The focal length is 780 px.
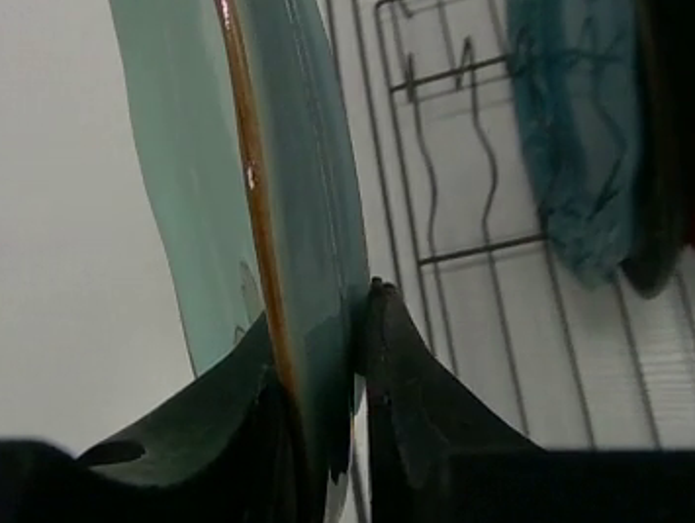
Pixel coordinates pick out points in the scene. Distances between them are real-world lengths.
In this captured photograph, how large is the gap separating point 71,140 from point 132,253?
0.350 ft

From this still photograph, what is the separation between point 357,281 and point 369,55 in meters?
0.381

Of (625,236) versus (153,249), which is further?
(153,249)

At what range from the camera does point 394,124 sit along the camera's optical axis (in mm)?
473

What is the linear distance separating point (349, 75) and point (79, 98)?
20.9 centimetres

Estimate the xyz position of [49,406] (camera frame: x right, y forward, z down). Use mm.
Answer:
(-192, 510, 93)

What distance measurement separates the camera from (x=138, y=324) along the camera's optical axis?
503 millimetres

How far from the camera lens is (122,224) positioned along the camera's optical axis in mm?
524

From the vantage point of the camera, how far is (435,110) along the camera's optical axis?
467 millimetres

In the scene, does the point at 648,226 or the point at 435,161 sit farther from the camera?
the point at 435,161

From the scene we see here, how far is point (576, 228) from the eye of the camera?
0.345 m

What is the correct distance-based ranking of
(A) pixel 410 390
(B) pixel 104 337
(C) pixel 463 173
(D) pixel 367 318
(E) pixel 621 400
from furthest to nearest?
(B) pixel 104 337 > (C) pixel 463 173 > (E) pixel 621 400 > (D) pixel 367 318 > (A) pixel 410 390

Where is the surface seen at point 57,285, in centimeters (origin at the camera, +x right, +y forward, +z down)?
(-19.6, 53.0, 1.5)

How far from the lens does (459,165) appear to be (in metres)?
0.455

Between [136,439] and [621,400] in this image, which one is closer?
[136,439]

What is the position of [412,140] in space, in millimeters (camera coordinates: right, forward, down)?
(39, 468, -74)

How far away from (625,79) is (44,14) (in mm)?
492

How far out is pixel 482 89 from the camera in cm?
45.9

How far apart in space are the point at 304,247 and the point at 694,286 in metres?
0.337

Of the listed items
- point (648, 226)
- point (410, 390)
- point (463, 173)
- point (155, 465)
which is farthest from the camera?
point (463, 173)

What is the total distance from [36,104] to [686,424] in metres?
0.485

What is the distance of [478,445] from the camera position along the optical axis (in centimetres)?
7.6

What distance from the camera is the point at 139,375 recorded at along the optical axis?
49.4 centimetres
